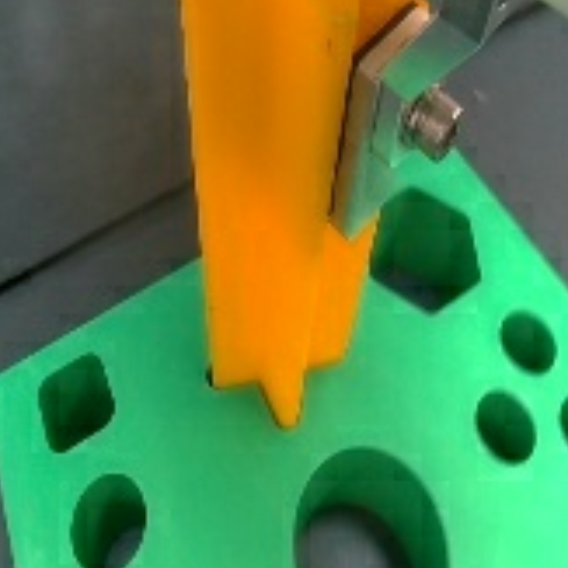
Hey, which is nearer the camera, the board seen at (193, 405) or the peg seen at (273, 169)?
the peg
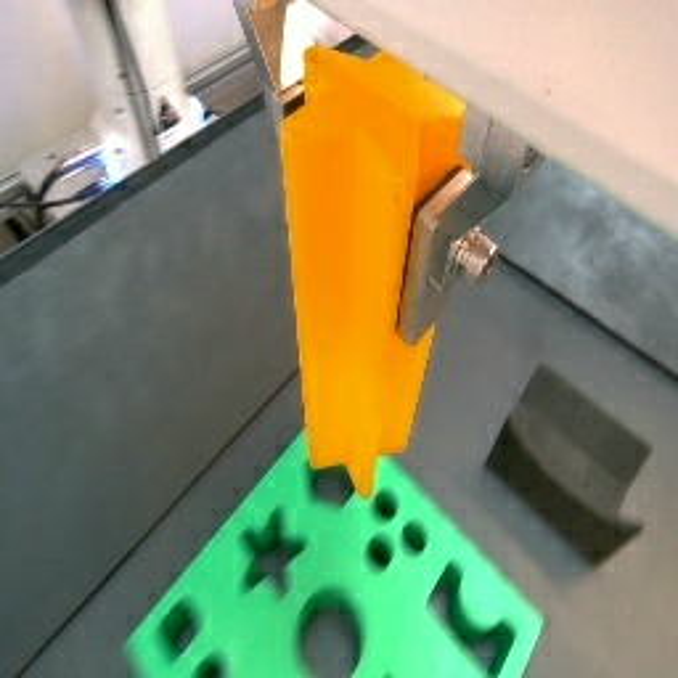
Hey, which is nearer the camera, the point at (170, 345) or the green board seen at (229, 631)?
the green board seen at (229, 631)
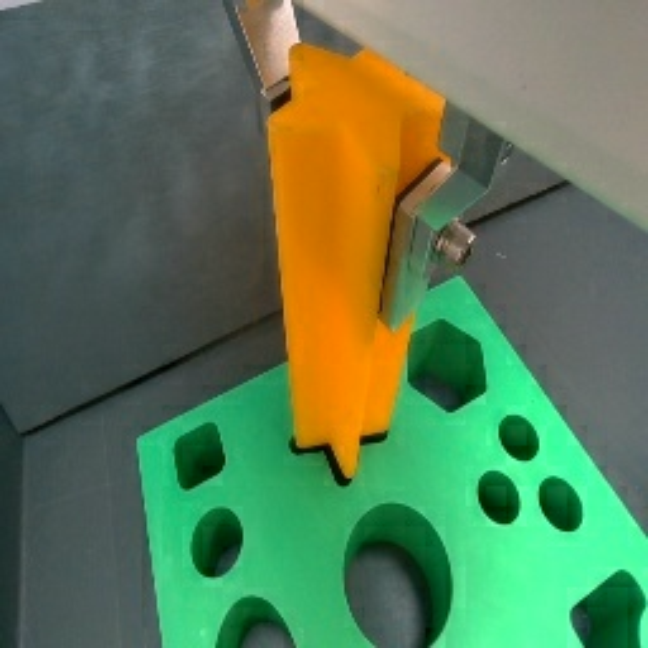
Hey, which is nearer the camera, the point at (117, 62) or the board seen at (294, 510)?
the board seen at (294, 510)
